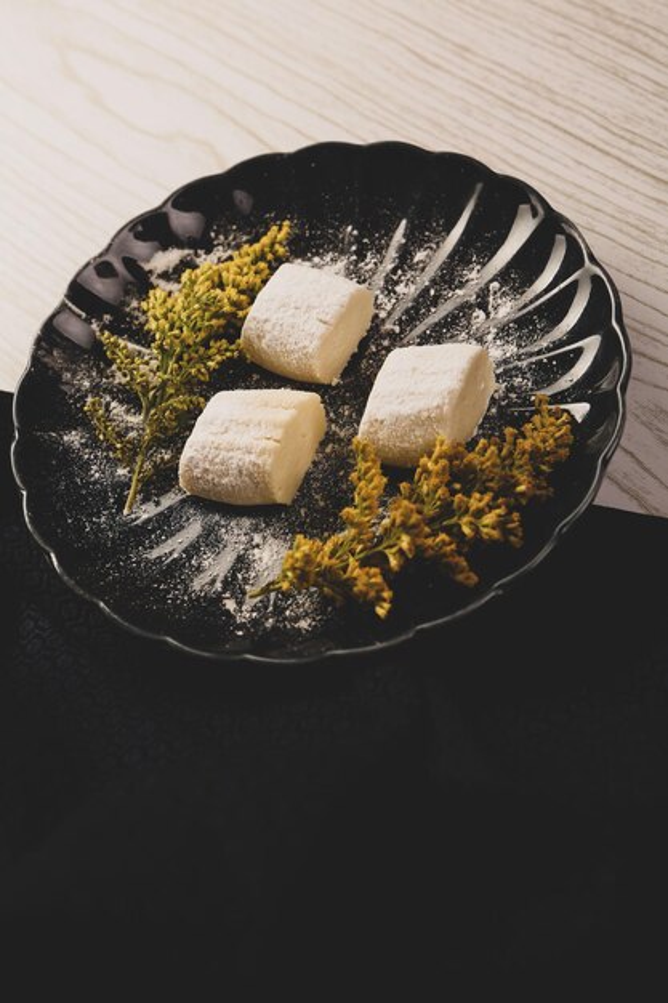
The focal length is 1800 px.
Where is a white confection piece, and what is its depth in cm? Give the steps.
Pixel: (252, 446)
Endpoints: (180, 483), (324, 409)
Size in pixels = √((324 − 180)² + (483 − 409)²) = 162 px
True size ≈ 4.7 cm
Depth = focal length × true size ÷ size in pixels = 1800 × 4.7 ÷ 162 = 52.2 cm
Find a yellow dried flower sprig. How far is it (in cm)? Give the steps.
Pixel: (430, 513)
Endpoints: (257, 593), (571, 436)
Size in pixels = √((571 − 257)² + (593 − 436)²) = 351 px
True size ≈ 9.7 cm
Depth = focal length × true size ÷ size in pixels = 1800 × 9.7 ÷ 351 = 49.7 cm
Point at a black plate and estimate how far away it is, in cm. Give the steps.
Pixel: (422, 297)
Endpoints: (52, 556), (575, 229)
Size in pixels = √((575 − 52)² + (556 − 229)²) = 617 px
True size ≈ 18.8 cm
Depth = focal length × true size ÷ size in pixels = 1800 × 18.8 ÷ 617 = 54.8 cm
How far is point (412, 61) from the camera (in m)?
0.642
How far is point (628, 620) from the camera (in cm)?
49.2
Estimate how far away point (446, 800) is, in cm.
47.5
